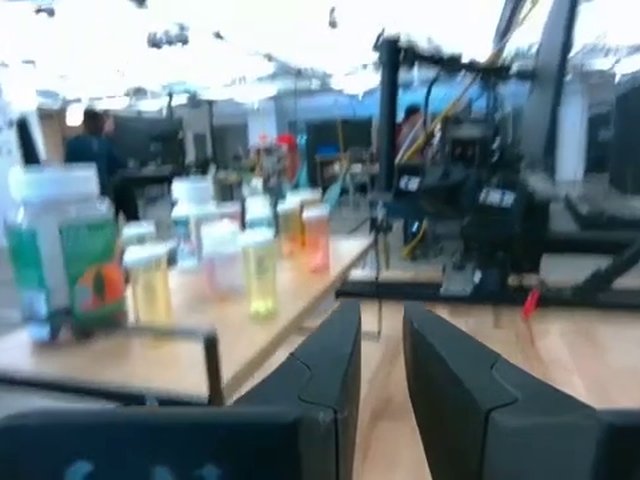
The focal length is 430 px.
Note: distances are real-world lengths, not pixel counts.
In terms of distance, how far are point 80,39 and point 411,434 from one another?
3.968 meters

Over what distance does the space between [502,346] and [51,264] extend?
1.350ft

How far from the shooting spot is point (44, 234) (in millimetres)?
291

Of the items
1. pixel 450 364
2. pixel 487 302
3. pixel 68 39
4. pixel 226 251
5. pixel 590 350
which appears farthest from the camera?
pixel 68 39

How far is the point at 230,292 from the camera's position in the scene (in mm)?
386

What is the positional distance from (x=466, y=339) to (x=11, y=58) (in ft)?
13.677

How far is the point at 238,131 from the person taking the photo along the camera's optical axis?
3.554 meters

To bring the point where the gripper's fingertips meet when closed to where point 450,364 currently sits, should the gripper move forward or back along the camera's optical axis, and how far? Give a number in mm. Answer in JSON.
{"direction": "back", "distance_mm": 39}

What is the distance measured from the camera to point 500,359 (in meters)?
0.072

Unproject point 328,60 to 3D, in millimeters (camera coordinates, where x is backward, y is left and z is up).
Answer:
(-3557, -76, 1474)

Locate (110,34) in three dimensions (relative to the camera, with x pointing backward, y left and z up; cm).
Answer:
(-341.6, 161.7, 159.1)

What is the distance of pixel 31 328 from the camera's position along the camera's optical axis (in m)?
0.297

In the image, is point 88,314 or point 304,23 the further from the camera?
point 304,23

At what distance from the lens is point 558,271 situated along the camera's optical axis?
611 mm

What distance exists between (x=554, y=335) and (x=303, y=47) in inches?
138.52

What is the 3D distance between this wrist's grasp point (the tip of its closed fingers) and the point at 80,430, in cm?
8.1

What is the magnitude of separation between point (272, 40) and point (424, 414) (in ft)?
12.538

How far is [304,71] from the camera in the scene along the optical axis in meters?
3.596

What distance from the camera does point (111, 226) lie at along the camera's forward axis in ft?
1.032

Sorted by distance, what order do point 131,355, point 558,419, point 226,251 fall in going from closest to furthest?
point 558,419
point 131,355
point 226,251

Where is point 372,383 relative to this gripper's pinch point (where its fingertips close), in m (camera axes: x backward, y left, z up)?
(-0.296, -0.034, -0.115)

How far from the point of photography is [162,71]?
353.7cm

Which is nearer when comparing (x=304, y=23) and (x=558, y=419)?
(x=558, y=419)

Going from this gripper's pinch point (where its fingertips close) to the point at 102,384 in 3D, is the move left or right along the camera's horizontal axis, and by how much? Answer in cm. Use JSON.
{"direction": "left", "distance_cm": 13.7}

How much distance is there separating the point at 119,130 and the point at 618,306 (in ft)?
11.552

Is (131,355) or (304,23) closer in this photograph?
(131,355)

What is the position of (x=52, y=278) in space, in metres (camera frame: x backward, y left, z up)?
(-0.293, 0.176, -0.025)
